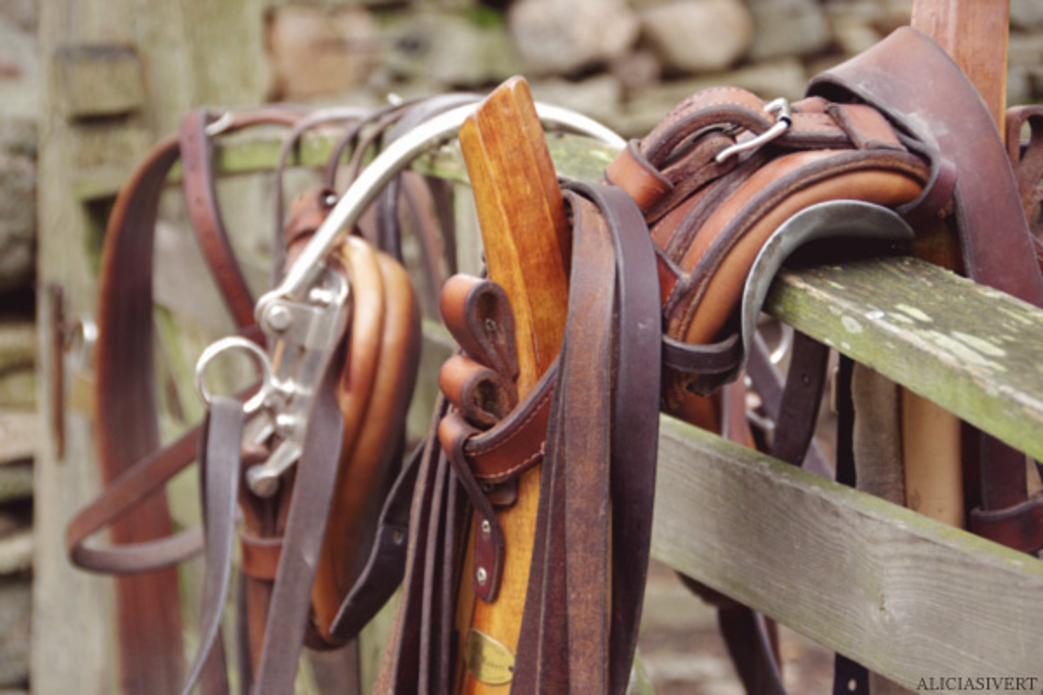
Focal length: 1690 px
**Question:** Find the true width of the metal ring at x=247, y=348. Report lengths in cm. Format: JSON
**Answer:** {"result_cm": 5.0}

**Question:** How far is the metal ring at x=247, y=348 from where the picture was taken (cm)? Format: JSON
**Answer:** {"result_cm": 103.8}

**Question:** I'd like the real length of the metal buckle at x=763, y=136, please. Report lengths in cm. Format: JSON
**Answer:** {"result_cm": 4.2}

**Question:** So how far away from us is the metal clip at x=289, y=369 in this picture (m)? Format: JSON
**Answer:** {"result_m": 1.062}

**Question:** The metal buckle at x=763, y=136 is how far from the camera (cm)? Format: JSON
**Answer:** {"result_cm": 79.2}

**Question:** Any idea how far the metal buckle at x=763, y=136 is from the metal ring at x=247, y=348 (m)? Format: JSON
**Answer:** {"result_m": 0.388}

